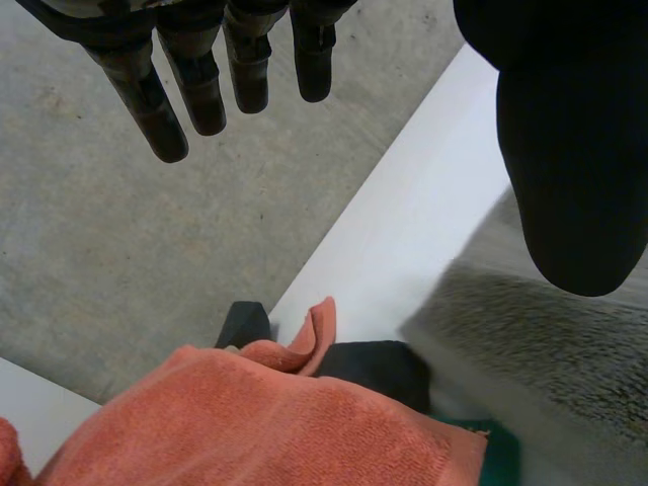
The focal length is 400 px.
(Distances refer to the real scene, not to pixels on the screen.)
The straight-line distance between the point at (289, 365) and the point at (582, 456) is 23 centimeters.
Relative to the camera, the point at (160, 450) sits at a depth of 28 centimeters.
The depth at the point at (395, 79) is 64 centimeters.
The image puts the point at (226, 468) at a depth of 21 centimeters.
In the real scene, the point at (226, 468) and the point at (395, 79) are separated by 60 centimeters, point to point.
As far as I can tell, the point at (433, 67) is 66 centimeters from the camera.
